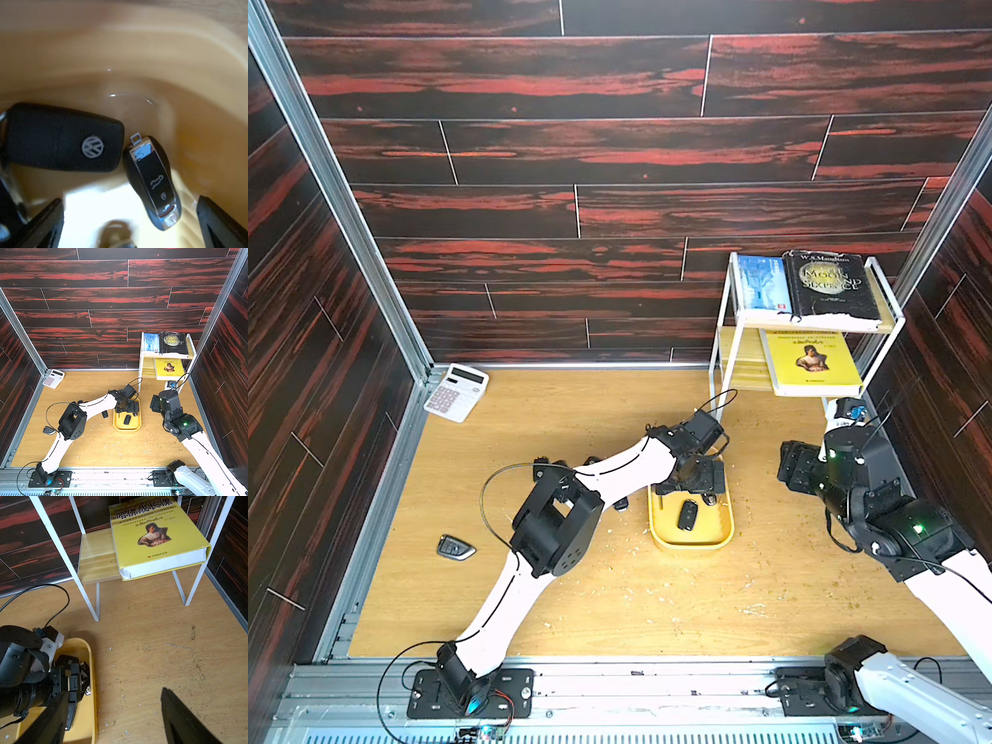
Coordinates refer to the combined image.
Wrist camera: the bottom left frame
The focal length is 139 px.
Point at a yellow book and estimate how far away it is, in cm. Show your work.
Location: (157, 534)
Edge pixels: (114, 543), (194, 524)
Size in the image = √((194 - 114)² + (543 - 524)²) = 82 px
Real size ≈ 16.9 cm
Distance from the camera = focal length · real size / size in the image = 139 · 16.9 / 82 = 28.6 cm
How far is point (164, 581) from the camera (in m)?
0.496
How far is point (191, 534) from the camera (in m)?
0.275
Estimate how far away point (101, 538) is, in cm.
39.5
